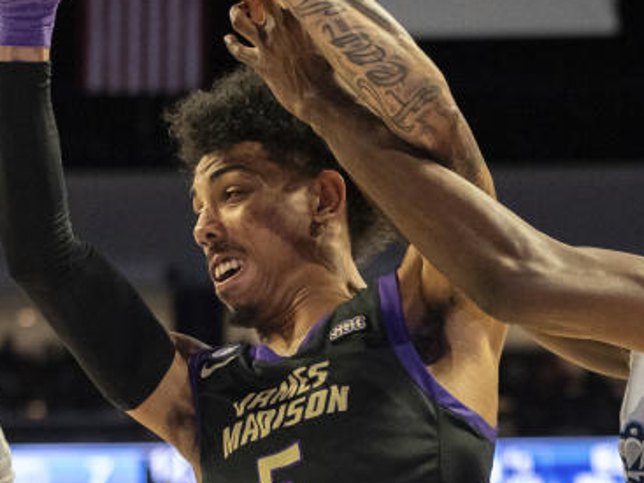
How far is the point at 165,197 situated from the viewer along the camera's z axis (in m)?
18.1

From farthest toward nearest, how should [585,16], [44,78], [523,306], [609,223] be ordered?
[609,223], [585,16], [44,78], [523,306]

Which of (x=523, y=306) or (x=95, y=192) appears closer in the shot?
(x=523, y=306)

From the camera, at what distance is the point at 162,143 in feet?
59.7

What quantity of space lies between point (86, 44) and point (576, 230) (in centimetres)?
604

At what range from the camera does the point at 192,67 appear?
13.8m

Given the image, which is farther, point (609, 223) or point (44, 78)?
point (609, 223)

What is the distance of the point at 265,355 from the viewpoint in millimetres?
3670

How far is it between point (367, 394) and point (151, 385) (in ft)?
1.80

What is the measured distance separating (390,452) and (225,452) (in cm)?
39

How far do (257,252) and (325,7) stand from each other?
681 millimetres

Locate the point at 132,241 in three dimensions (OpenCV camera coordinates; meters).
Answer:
(-1.93, 0.00, 17.92)

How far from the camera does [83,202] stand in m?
18.0

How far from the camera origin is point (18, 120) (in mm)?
3675

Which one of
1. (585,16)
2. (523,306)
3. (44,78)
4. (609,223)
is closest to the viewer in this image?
(523,306)

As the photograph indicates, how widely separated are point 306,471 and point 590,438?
12149mm

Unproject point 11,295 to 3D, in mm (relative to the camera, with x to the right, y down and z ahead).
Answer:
(-3608, 630, 20400)

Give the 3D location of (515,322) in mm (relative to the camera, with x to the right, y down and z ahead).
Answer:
(341, 143, 3161)

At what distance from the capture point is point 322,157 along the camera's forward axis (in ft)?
12.7

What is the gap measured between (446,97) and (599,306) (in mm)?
482

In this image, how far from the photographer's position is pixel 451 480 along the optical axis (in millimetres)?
3292

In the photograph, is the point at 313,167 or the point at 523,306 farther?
the point at 313,167

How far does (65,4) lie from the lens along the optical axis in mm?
16619
